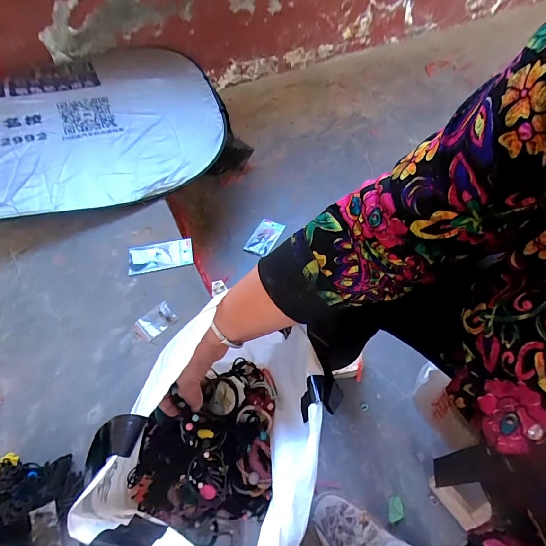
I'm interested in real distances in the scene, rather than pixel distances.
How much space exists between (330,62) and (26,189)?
1.424 meters

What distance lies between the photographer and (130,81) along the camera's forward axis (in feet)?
3.779

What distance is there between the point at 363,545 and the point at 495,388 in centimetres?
44.1

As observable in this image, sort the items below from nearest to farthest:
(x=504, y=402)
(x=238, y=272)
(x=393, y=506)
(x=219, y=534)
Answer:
(x=504, y=402) → (x=219, y=534) → (x=393, y=506) → (x=238, y=272)

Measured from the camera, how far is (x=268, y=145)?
50.97 inches

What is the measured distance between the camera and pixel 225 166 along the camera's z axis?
3.910ft

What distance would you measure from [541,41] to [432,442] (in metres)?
0.705

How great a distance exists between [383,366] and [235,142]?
0.862 metres

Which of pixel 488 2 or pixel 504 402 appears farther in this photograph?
pixel 488 2

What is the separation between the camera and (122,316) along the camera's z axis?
0.674 m

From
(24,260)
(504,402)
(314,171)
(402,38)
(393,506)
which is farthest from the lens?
(402,38)

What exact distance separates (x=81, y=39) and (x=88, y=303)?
4.229ft

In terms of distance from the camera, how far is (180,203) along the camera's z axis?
1.131m

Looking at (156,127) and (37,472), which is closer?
(37,472)

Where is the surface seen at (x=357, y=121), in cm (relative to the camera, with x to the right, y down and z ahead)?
(33.8, -60.6, 136.6)

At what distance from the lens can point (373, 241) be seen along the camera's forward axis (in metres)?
0.299

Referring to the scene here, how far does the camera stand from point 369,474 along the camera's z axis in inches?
25.60

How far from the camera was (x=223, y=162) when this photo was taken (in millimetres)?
1178

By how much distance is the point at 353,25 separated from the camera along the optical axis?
1.542 meters

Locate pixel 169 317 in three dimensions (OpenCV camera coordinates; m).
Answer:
(-0.201, 0.086, 0.660)

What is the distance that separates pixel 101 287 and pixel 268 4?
1.320 m

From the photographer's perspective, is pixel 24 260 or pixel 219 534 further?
pixel 24 260

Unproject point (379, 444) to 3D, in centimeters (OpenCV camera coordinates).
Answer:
(21.3, 34.2, 68.2)
